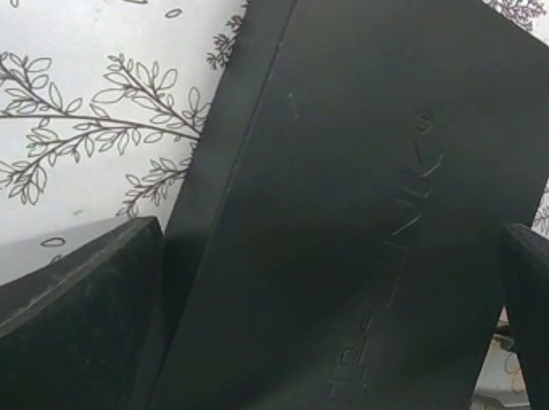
Query: How far is the spot at (232, 283) from where the picture was taken?
Result: 138mm.
Query: Distance of the spot at (29, 127) from the lens?
Result: 140mm.
Query: How far away does the spot at (182, 134) sit from the point where this was shot?
Result: 156mm.
Query: Does the gap between the lens and the spot at (366, 386) exceed 100mm?
Result: Yes.
Query: The spot at (369, 108) — depth?
Result: 143mm.
